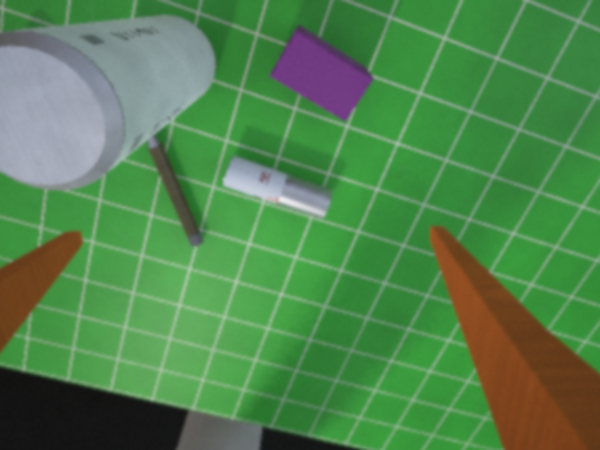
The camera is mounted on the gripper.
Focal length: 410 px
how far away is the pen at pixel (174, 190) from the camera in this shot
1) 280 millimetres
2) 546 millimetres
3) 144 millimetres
1)
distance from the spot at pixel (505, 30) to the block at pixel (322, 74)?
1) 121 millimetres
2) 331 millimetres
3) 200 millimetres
1)
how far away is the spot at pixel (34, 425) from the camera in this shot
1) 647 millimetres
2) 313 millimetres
1)
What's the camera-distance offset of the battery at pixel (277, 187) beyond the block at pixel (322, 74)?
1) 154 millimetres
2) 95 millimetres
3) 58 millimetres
3)
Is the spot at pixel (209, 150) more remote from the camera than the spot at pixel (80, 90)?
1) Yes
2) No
1)
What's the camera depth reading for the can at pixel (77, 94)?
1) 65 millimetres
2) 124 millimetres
2)
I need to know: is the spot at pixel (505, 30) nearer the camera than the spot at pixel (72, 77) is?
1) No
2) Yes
1)
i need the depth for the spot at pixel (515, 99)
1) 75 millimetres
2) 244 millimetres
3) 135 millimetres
2)
